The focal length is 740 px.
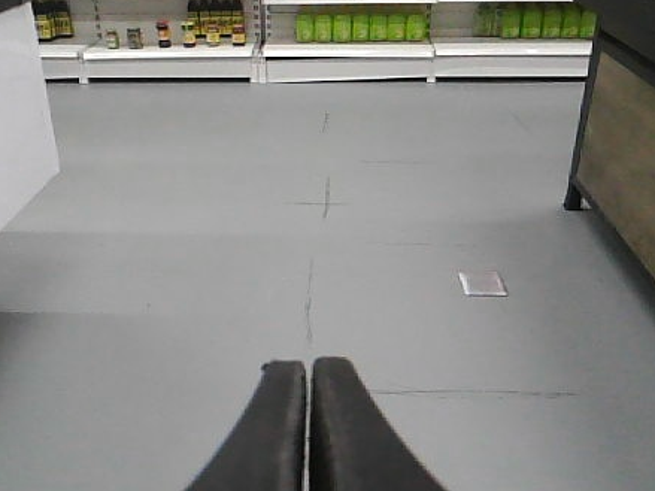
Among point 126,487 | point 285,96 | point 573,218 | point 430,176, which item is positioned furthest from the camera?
point 285,96

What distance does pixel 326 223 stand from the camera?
7.844ft

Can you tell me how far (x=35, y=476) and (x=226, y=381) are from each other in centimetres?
43.4

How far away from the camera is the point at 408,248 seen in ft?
7.328

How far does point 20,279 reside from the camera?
2.048 metres

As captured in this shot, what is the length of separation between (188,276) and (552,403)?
1.020m

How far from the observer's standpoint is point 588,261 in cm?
215.2

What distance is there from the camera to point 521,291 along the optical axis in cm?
200.2

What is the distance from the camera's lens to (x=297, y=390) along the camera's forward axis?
0.343ft

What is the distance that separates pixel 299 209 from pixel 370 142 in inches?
28.28

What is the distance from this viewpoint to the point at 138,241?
2265 millimetres

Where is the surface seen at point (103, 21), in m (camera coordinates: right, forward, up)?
(-1.270, 4.139, 1.270)

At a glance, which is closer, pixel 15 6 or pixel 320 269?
pixel 15 6

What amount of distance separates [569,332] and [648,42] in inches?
27.38

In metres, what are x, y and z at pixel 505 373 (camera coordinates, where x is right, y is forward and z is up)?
(0.397, 1.684, -0.288)

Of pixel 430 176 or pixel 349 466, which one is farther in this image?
pixel 430 176

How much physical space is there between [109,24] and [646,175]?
3.243 meters

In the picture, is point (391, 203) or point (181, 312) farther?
point (391, 203)

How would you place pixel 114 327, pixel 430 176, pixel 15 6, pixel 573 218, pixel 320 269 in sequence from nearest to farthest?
pixel 15 6 → pixel 114 327 → pixel 320 269 → pixel 573 218 → pixel 430 176

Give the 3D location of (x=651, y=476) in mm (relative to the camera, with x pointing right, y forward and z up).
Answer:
(595, 1404, -427)

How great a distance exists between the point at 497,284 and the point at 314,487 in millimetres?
1983

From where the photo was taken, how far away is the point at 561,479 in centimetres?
139.8

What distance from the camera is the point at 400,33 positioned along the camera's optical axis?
13.097 ft
